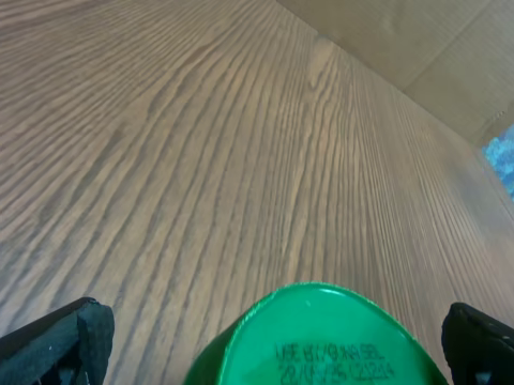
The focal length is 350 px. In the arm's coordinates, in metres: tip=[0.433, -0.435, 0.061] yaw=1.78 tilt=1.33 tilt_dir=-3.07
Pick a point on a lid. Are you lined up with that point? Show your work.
Lid: pixel (314, 344)
Spot straight below the gripper: (273, 316)
Error right in the image ~ -0.001 m
Error up in the image ~ -0.015 m
Image right, in the arm's axes = (cos(yaw), sin(yaw)) = (cos(1.78), sin(1.78)) = (-0.208, 0.978)
Image up, in the arm's axes = (-sin(yaw), cos(yaw)) = (-0.978, -0.208)
Move = error right * image right + error up * image up = -0.001 * (-0.208, 0.978) + (-0.015) * (-0.978, -0.208) = (0.015, 0.002) m
Target = tip + move = (0.433, -0.435) + (0.015, 0.002) = (0.448, -0.433) m
Length of the move = sqrt(0.015**2 + 0.002**2) = 0.015 m
Lined up (within 0.02 m)? 0.015 < 0.02, so yes
